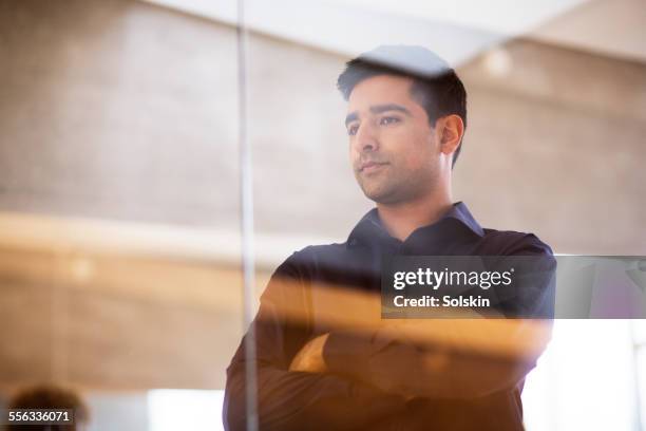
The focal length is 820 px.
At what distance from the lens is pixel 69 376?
234cm

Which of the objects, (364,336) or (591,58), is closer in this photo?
(364,336)

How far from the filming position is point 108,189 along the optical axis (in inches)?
102

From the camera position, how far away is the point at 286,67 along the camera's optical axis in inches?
100

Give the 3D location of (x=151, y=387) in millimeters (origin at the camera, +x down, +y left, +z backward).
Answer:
(505, 505, -2426)

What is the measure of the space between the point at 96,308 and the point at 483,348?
1121 millimetres

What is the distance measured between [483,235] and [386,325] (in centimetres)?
38

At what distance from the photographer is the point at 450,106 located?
94.4 inches

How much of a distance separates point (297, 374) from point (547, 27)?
137 centimetres

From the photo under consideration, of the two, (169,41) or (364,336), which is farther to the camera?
(169,41)

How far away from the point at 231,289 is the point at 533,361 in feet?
2.95

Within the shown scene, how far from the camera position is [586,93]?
100 inches

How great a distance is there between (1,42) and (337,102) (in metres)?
1.14

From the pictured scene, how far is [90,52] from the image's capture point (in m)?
2.65

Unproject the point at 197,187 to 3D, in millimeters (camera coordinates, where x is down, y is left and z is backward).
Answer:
(-89, 399, -2633)

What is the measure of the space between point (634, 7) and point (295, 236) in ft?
4.54

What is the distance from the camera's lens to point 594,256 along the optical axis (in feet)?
7.63

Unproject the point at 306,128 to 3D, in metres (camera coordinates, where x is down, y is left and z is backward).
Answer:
(-0.26, 0.05, -2.45)

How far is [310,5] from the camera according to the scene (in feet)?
8.57

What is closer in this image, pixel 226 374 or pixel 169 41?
pixel 226 374

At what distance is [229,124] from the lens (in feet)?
8.93
